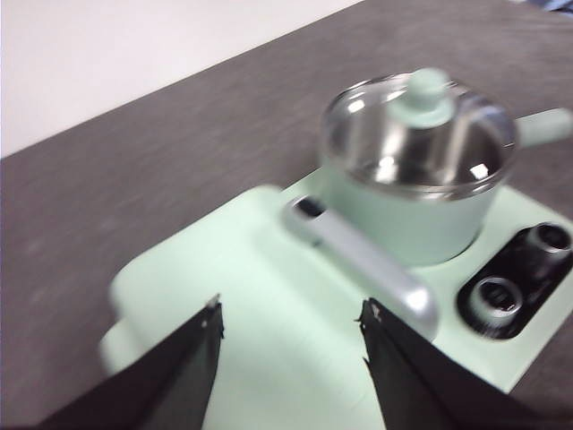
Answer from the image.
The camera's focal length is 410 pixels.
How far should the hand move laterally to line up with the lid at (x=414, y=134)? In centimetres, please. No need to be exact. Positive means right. 10
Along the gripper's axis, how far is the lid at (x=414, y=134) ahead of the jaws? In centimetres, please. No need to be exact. 21
